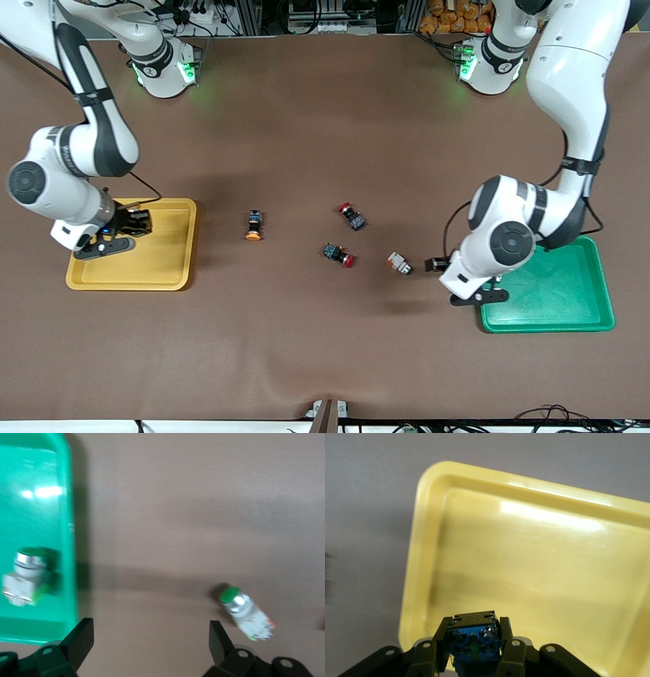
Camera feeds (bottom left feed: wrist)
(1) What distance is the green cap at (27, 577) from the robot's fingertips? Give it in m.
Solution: ~0.153 meters
